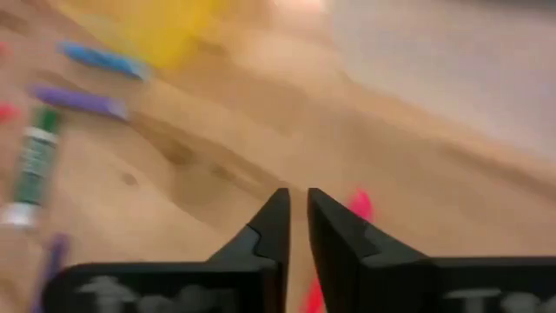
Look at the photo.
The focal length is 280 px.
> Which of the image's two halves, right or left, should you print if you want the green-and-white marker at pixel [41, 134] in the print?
left
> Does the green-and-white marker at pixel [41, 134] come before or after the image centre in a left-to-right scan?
before
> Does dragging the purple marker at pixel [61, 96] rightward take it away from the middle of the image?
no
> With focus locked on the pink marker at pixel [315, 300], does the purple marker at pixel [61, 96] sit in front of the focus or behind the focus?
behind the focus
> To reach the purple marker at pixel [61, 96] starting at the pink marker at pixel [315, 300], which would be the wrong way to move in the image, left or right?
right
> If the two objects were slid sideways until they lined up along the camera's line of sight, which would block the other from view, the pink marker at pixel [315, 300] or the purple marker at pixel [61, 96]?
the pink marker
